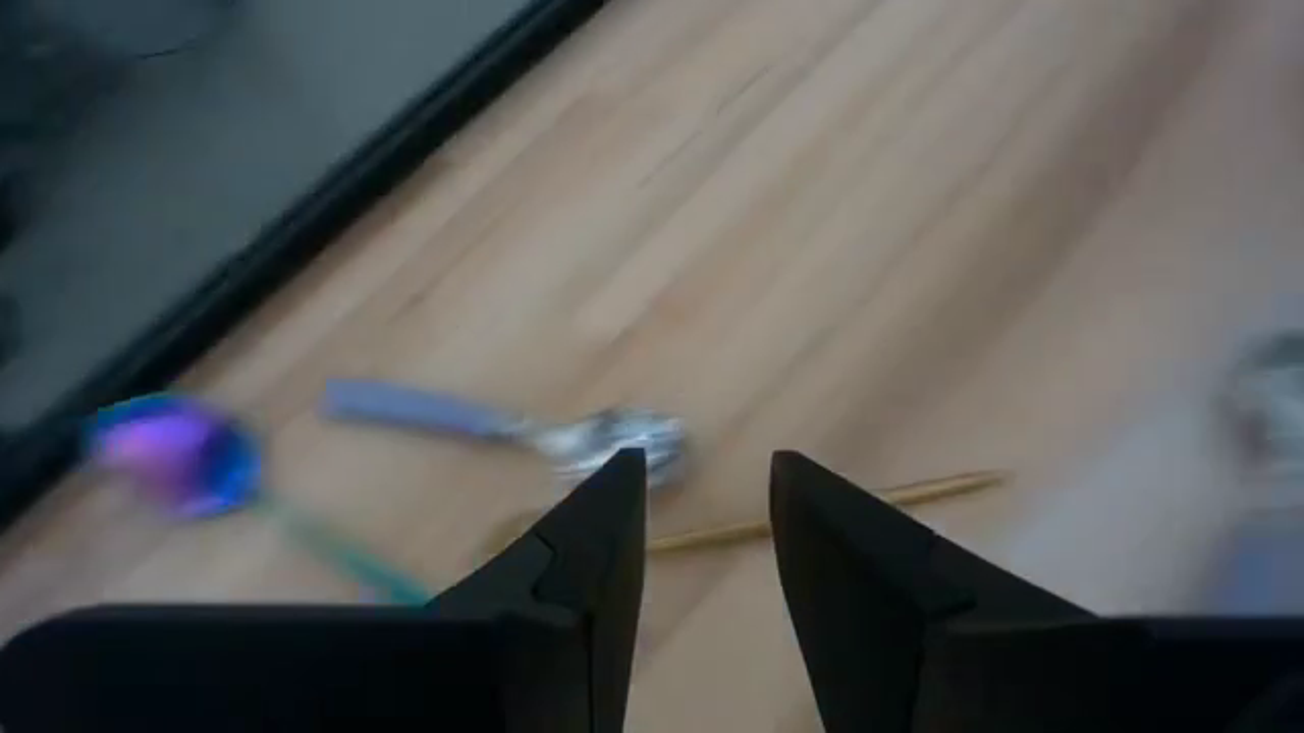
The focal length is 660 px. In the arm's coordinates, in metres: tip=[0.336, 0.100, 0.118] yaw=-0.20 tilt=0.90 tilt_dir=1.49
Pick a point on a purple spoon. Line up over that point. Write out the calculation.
Purple spoon: at (174, 448)
Where the gripper would land: (747, 624)
Gap right in the image ~ -0.219 m
Gap up in the image ~ 0.067 m
Image right, in the arm's axes = (cos(yaw), sin(yaw)) = (cos(-0.20), sin(-0.20)) = (0.980, -0.199)
Image up, in the arm's axes = (-sin(yaw), cos(yaw)) = (0.199, 0.980)
Move = gap right * image right + gap up * image up = -0.219 * (0.980, -0.199) + 0.067 * (0.199, 0.980) = (-0.201, 0.109) m
New position = tip + move = (0.336, 0.100) + (-0.201, 0.109) = (0.135, 0.209) m
Distance to move = sqrt((-0.201)**2 + 0.109**2) = 0.229 m
Lined up already (within 0.02 m)? 0.229 >= 0.02, so no
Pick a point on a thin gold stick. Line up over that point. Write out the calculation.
Thin gold stick: at (938, 489)
Where the gripper would land: (747, 624)
Gap right in the image ~ 0.067 m
Gap up in the image ~ 0.039 m
Image right, in the arm's axes = (cos(yaw), sin(yaw)) = (cos(-0.20), sin(-0.20)) = (0.980, -0.199)
Image up, in the arm's axes = (-sin(yaw), cos(yaw)) = (0.199, 0.980)
Move = gap right * image right + gap up * image up = 0.067 * (0.980, -0.199) + 0.039 * (0.199, 0.980) = (0.073, 0.025) m
New position = tip + move = (0.336, 0.100) + (0.073, 0.025) = (0.409, 0.125) m
Distance to move = sqrt(0.073**2 + 0.025**2) = 0.077 m
Lined up already (within 0.02 m)? 0.077 >= 0.02, so no
